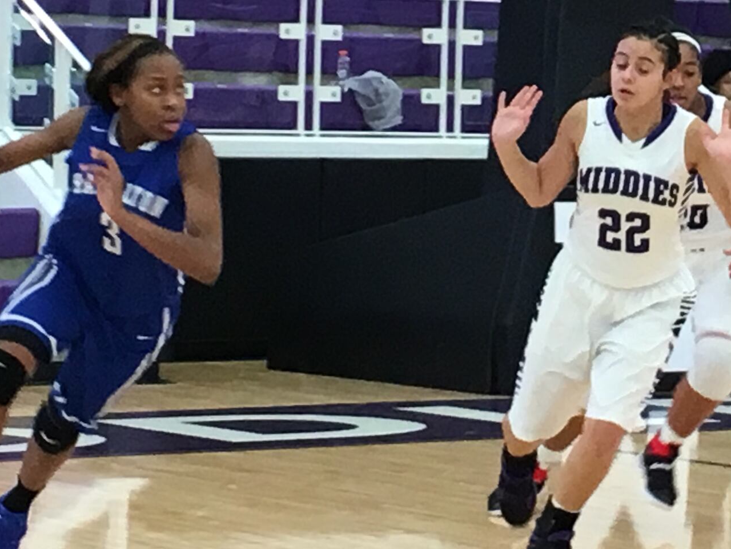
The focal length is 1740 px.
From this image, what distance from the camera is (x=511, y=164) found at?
501cm

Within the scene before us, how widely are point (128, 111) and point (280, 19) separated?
614 centimetres

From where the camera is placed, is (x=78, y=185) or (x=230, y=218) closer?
(x=78, y=185)

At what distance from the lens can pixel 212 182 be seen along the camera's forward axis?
458 centimetres

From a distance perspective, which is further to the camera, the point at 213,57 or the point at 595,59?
the point at 213,57

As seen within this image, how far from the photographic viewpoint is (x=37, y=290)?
4545mm

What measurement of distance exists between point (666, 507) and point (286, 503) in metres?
1.34

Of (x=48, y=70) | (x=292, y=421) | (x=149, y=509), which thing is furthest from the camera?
(x=48, y=70)

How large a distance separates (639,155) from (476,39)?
6007 mm

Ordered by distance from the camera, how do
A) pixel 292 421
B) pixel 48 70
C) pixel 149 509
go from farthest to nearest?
pixel 48 70 → pixel 292 421 → pixel 149 509

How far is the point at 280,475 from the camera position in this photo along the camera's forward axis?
21.6ft

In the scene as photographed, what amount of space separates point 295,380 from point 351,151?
5.05ft

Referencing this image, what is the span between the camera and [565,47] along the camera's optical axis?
9.00 m

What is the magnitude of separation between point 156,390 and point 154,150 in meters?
4.70

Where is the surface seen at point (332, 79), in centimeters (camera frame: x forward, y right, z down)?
(1075, -21, -120)

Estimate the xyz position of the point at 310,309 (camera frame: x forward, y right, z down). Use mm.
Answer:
(10396, -329, 206)

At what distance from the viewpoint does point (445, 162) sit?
36.1 ft

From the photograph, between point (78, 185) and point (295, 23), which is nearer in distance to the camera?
point (78, 185)

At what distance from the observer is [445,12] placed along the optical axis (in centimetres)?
1106

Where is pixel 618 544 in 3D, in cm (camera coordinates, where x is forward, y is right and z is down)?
(547, 79, 85)

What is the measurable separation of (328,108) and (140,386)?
2.31 m

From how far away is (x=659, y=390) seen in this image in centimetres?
987

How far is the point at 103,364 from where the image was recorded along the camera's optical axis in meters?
4.58
